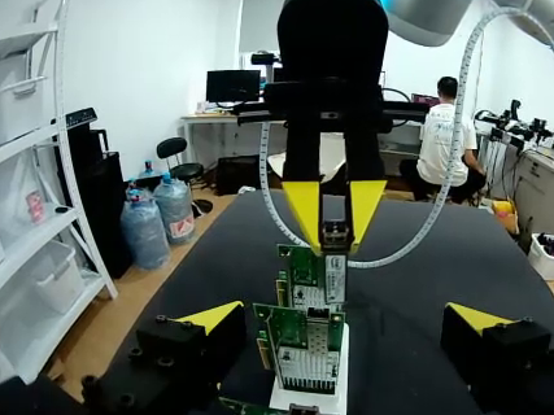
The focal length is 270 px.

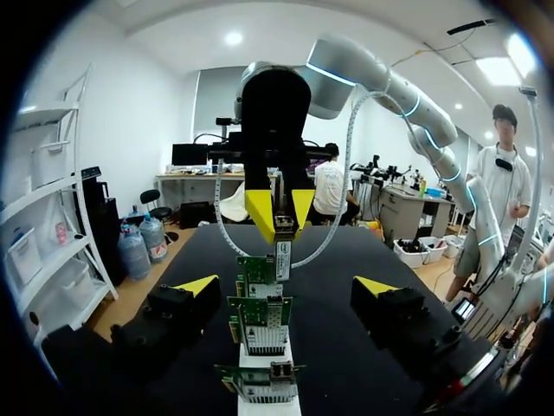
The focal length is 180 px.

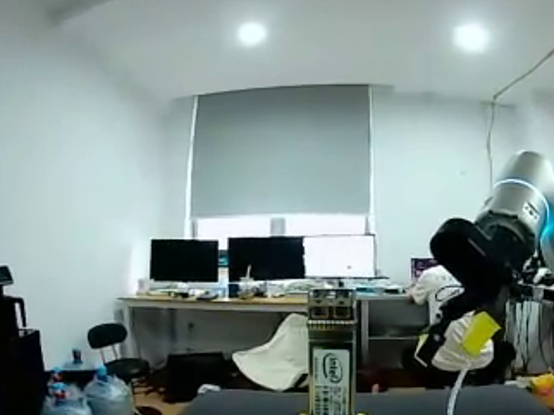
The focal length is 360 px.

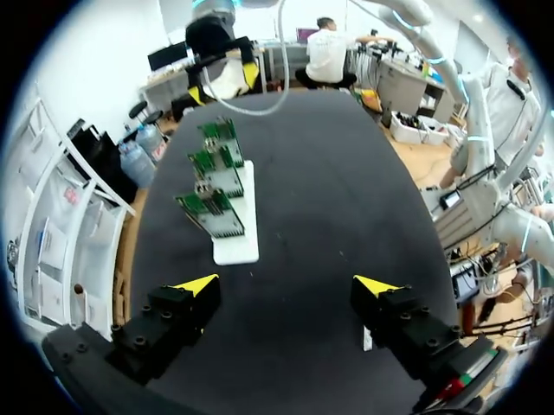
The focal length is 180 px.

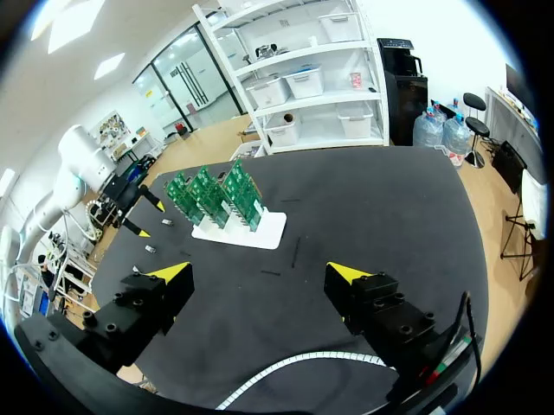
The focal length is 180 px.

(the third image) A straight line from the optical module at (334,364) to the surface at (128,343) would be 2.89 m long.
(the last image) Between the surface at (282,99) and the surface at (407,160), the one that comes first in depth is the surface at (407,160).
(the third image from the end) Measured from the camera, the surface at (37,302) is 1.74 m away.
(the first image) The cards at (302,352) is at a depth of 0.19 m.
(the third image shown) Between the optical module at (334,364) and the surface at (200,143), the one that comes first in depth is the optical module at (334,364).
